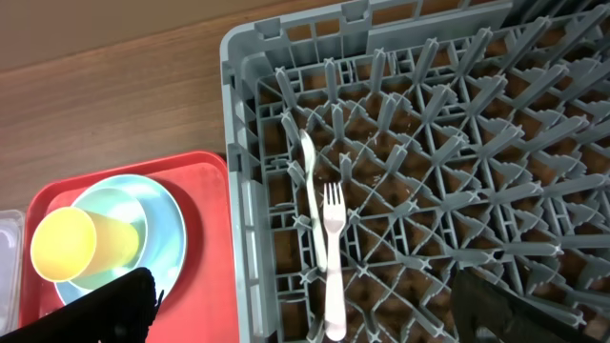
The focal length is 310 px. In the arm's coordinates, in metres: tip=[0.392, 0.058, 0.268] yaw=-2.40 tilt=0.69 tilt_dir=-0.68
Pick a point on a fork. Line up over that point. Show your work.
Fork: at (334, 210)
Spot straight below the gripper: (331, 261)
Gap right in the picture ≈ 0.003 m
Gap up in the picture ≈ 0.054 m
Picture right, in the arm's axes = (cos(yaw), sin(yaw)) = (cos(-2.40), sin(-2.40)) = (-0.737, -0.675)
Picture up, in the arm's axes = (-sin(yaw), cos(yaw)) = (0.675, -0.737)
Move = gap right · picture right + gap up · picture up = 0.003 · (-0.737, -0.675) + 0.054 · (0.675, -0.737) = (0.034, -0.042) m
New position = tip + move = (0.392, 0.058) + (0.034, -0.042) = (0.426, 0.016) m
Length of the move = √(0.034² + (-0.042)²) = 0.054 m
Lined up to begin with (within 0.02 m)? 0.054 ≥ 0.02, so no
